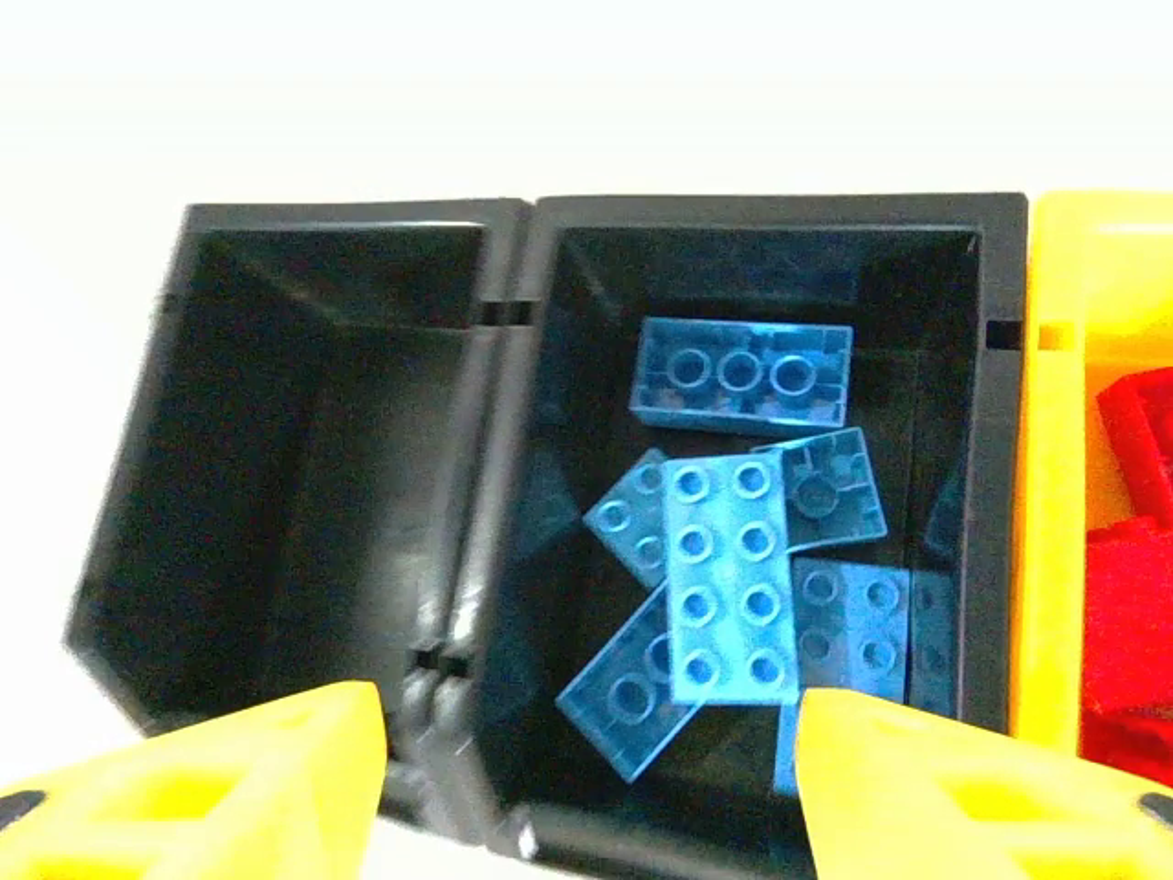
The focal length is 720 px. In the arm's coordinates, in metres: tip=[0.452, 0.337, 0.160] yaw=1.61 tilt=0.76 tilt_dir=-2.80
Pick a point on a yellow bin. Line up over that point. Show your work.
Yellow bin: at (1063, 459)
Spot straight below the gripper: (694, 692)
Offset right in the picture ≈ 0.080 m
Offset up in the picture ≈ 0.047 m
Picture right, in the arm's axes = (cos(yaw), sin(yaw)) = (cos(1.61), sin(1.61)) = (-0.039, 0.999)
Picture up, in the arm's axes = (-sin(yaw), cos(yaw)) = (-0.999, -0.039)
Move = offset right * picture right + offset up * picture up = 0.080 * (-0.039, 0.999) + 0.047 * (-0.999, -0.039) = (-0.050, 0.078) m
Goal = tip + move = (0.452, 0.337) + (-0.050, 0.078) = (0.402, 0.415) m
Distance to move = sqrt((-0.050)^2 + 0.078^2) = 0.093 m
Already lined up (within 0.02 m)? 0.093 >= 0.02, so no
